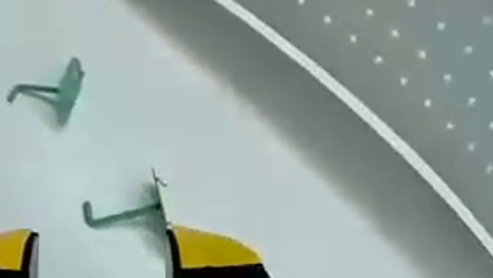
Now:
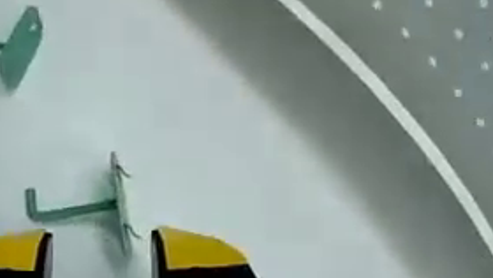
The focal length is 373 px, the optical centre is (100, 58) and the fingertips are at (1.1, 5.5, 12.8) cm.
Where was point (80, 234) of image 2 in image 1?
[129, 236]
